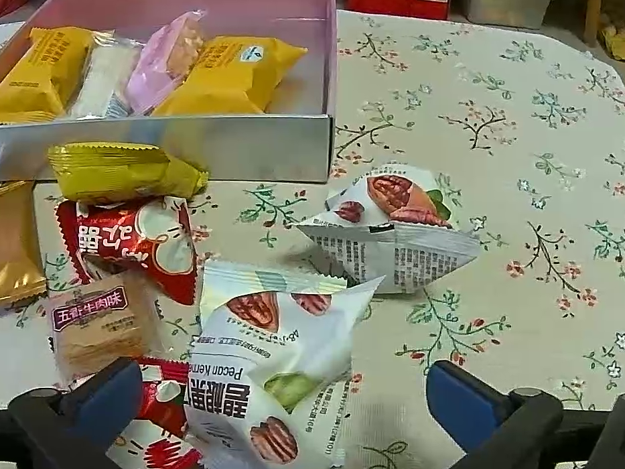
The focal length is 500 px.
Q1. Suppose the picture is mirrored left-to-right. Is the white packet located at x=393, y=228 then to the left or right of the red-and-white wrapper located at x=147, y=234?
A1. Left.

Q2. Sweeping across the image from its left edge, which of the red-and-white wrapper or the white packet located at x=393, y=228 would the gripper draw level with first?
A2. The red-and-white wrapper.

